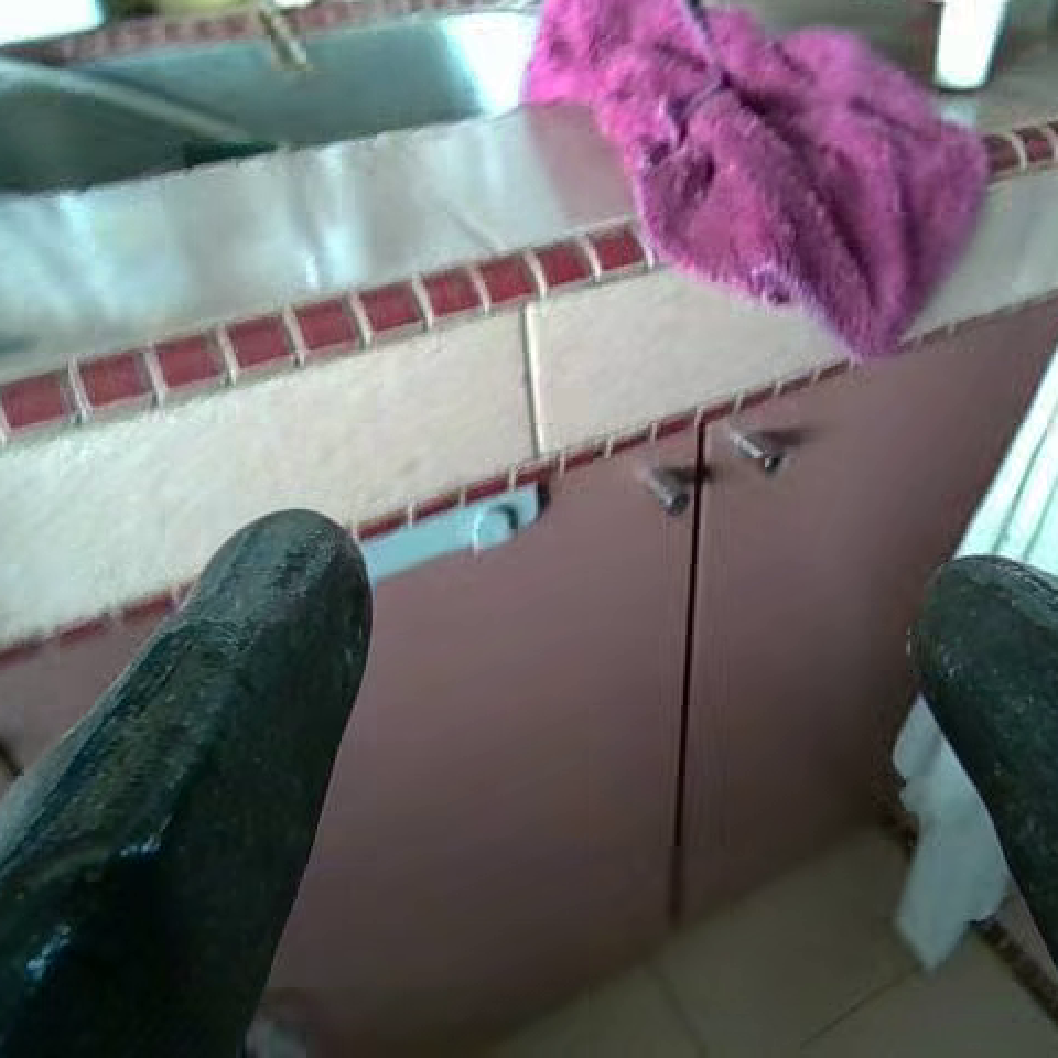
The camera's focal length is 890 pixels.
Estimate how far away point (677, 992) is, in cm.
83.8
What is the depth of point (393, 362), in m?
0.269
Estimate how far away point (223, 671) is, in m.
0.068
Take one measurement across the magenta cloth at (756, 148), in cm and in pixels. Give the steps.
True span ≈ 20.7 cm
Edges: (535, 42), (964, 248)
Span in pixels = sqrt((964 - 535)^2 + (248 - 42)^2) = 476 px
